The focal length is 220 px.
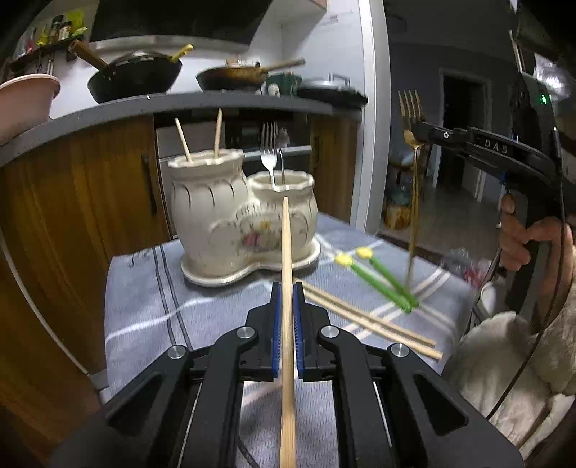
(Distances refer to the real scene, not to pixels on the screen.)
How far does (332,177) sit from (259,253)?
0.877 meters

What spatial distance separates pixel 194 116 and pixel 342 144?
0.750 m

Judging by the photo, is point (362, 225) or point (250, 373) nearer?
point (250, 373)

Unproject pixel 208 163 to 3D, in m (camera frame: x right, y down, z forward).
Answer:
(-0.071, -0.066, 0.188)

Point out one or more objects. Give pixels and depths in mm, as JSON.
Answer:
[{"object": "bench", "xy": [144, 310], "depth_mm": 212}, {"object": "golden fork", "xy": [416, 147], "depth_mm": 183}, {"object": "wooden chopstick", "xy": [286, 274], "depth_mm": 131}, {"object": "ceramic utensil holder", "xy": [230, 216], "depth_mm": 214}, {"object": "silver fork", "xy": [269, 155], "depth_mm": 293}]

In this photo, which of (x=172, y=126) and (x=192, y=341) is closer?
(x=192, y=341)

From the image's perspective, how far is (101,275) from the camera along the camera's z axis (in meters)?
0.406

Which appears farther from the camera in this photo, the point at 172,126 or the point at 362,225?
the point at 362,225

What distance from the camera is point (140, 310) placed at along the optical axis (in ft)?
0.694

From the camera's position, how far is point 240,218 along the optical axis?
0.221 metres

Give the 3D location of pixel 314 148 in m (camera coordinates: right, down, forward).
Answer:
(0.120, -0.364, 0.866)

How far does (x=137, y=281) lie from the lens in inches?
10.11

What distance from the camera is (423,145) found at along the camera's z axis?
18.0 cm

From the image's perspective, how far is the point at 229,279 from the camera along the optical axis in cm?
24.3

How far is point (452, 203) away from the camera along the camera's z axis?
7.616ft

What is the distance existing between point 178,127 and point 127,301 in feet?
0.746

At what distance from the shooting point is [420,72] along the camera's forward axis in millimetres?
2262

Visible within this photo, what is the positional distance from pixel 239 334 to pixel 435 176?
3.789m
